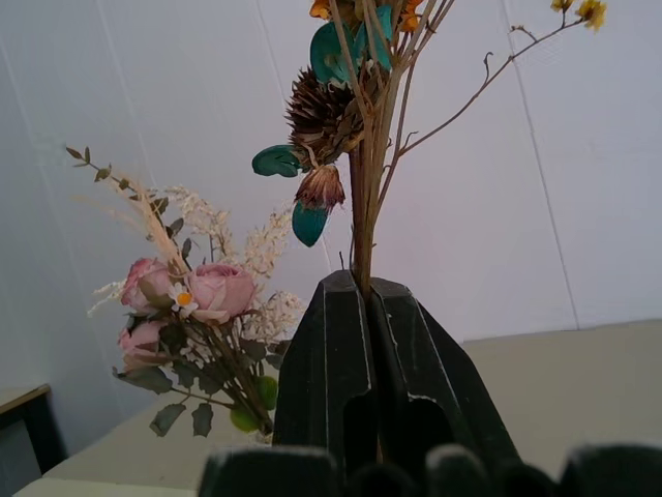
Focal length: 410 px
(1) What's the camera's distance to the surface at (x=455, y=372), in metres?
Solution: ~0.065 m
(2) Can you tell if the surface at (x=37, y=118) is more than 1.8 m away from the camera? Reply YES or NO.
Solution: NO
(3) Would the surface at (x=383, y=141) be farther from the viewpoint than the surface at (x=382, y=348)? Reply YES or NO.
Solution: YES
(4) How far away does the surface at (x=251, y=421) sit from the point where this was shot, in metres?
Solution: ~0.313 m
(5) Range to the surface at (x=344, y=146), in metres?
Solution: ~0.096 m
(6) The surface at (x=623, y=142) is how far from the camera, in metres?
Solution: ~0.572 m
